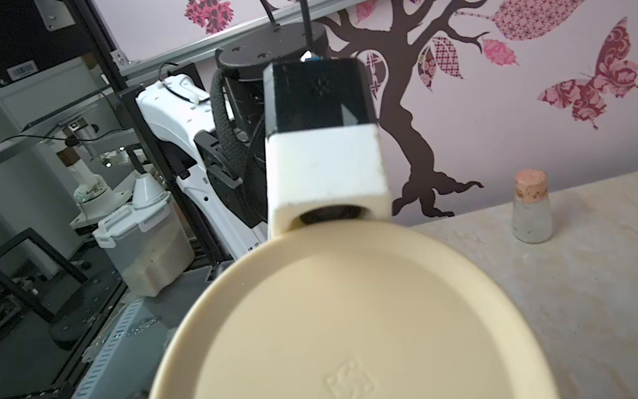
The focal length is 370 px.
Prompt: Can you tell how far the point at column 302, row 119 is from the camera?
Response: About 105 mm.

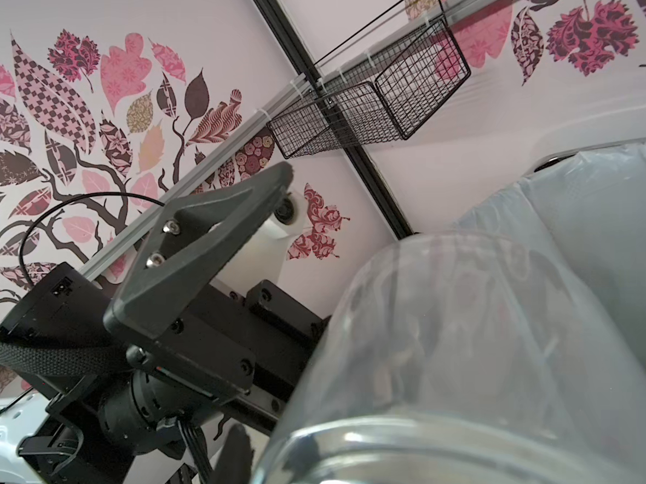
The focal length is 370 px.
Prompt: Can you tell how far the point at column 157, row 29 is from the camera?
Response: About 672 mm.

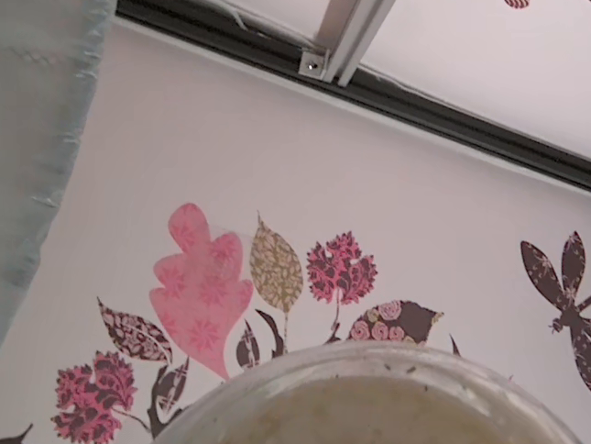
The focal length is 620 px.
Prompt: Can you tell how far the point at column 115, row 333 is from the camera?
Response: About 719 mm.

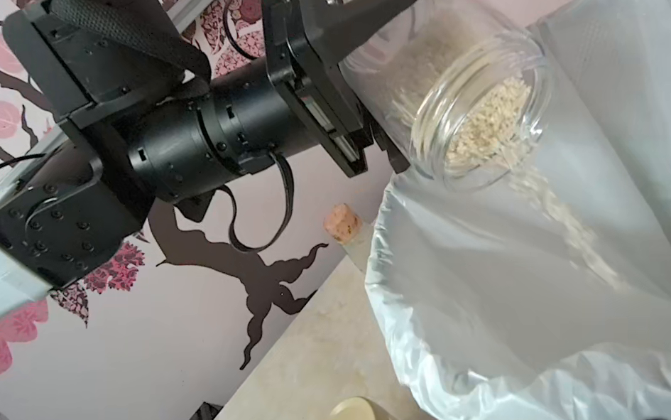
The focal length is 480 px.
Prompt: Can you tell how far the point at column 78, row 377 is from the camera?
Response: About 815 mm.

